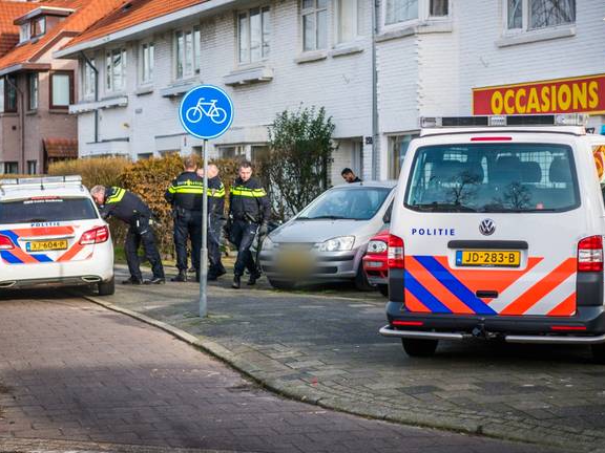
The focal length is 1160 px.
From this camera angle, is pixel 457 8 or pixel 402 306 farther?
pixel 457 8

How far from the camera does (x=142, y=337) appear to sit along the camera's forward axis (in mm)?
12059

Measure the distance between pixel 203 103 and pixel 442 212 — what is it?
470cm

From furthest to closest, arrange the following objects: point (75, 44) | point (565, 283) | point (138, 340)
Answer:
point (75, 44)
point (138, 340)
point (565, 283)

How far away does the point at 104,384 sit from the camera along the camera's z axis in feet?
30.5

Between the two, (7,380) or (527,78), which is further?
(527,78)

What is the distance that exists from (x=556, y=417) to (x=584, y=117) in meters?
3.09

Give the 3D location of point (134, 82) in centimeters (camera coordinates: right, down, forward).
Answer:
(-498, -429, 3446)

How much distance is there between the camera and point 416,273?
9.44 m

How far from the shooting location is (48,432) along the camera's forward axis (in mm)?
7536

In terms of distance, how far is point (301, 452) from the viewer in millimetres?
6867

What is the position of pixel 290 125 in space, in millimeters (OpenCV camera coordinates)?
(-250, -2098, 24000)

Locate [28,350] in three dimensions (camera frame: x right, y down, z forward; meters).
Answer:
(-2.63, 1.20, 11.14)

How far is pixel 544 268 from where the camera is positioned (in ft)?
29.6

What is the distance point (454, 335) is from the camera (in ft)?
30.5

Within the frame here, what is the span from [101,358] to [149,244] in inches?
271

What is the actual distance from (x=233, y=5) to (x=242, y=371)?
18722mm

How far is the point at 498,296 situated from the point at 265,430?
2.55 meters

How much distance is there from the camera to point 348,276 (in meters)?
15.7

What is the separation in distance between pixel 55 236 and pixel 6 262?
71 cm

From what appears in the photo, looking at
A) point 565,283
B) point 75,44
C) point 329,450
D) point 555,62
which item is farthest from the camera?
point 75,44

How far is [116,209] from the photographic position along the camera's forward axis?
678 inches
